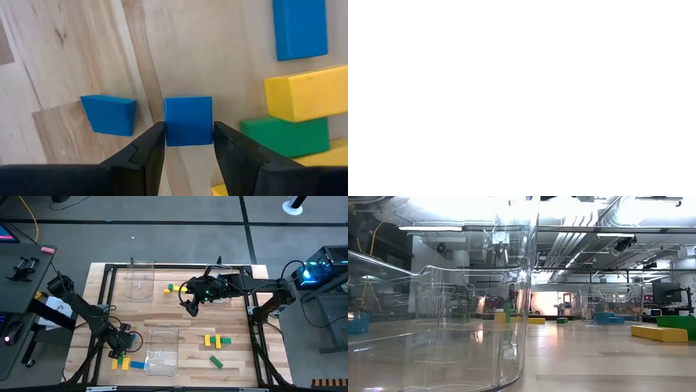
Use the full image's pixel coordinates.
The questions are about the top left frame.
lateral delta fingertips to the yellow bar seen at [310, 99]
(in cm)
Probably 7.7 cm right.
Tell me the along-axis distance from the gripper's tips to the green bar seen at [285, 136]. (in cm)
That'd be 1.2 cm.
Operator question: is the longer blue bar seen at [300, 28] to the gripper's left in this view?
no
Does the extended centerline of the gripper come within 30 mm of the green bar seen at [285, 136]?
no
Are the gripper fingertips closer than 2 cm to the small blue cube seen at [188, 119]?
yes
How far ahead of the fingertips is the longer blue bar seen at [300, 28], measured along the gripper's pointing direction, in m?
0.041 m.
